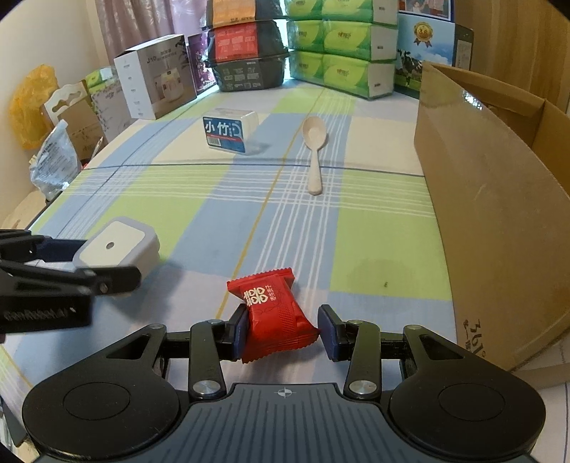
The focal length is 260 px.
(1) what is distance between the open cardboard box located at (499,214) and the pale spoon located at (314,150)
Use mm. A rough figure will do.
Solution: My estimate is 257 millimeters.
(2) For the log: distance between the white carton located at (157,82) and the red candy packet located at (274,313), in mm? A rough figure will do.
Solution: roughly 583 millimeters
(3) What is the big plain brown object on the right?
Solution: It is a cardboard box.
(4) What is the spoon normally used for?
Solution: It is normally used for scooping, stirring or eating food.
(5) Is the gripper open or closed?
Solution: Partly open
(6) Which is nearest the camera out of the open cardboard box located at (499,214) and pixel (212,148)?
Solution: The open cardboard box located at (499,214) is closer.
